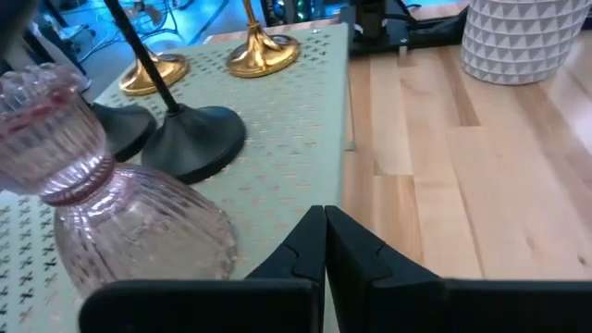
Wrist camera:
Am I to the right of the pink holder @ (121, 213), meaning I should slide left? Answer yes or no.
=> yes
